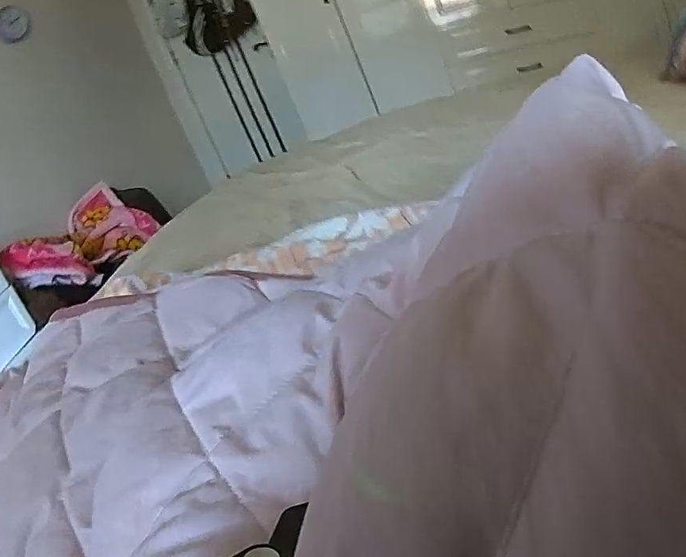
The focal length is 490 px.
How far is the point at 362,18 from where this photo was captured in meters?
2.218

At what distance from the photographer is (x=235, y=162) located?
333.7 cm

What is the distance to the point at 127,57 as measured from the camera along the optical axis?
2.773 meters

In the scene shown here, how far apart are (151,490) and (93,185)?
263.5cm

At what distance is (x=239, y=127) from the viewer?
10.439 feet

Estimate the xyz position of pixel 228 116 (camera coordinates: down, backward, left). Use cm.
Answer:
(-111.2, -315.9, 80.5)

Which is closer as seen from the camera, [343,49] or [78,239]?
[78,239]

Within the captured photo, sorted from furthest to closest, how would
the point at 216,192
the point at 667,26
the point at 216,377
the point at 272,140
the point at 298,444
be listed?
the point at 272,140
the point at 667,26
the point at 216,192
the point at 216,377
the point at 298,444

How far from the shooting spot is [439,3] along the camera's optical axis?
2103 millimetres

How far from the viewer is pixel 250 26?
2.732m

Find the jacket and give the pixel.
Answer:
(593, 463)

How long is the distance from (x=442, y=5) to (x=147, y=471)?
2468 millimetres

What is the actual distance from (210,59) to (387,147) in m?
2.492

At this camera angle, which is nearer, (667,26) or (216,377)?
(216,377)

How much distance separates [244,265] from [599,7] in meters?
2.294

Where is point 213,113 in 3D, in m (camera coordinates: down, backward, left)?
(-1.151, -3.178, 0.921)

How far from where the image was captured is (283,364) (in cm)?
18.1

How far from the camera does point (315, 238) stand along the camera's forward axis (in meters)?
0.595
